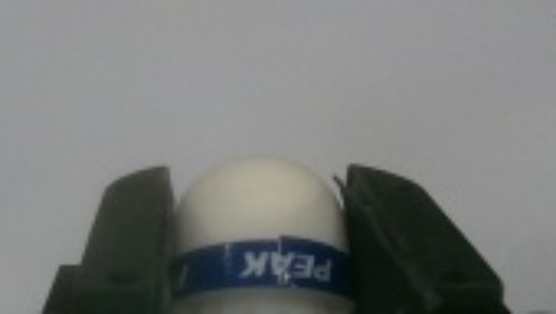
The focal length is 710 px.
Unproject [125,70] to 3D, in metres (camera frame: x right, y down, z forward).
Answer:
(-0.083, -0.047, 0.377)

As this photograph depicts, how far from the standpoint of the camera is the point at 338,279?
0.309ft

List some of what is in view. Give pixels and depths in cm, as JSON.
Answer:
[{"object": "shuttlecock", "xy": [260, 266], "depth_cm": 9.1}]

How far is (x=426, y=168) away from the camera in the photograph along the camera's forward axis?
1.397 ft

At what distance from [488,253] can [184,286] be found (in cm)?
35.1

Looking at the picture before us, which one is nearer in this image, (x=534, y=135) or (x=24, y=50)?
(x=24, y=50)

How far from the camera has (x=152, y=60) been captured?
15.21 inches

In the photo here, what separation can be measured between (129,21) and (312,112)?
4.55 inches

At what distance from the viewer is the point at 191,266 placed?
0.306ft

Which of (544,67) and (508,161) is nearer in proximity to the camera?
(508,161)

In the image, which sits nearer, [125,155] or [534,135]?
[125,155]

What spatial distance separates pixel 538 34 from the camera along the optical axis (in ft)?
1.667

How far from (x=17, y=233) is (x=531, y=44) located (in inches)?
14.14

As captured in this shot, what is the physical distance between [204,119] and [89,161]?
69mm

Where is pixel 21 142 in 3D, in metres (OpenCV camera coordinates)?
(-0.127, -0.007, 0.338)

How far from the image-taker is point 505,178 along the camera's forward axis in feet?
1.458

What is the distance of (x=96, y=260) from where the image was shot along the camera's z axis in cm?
8.1

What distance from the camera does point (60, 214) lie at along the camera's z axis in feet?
1.086
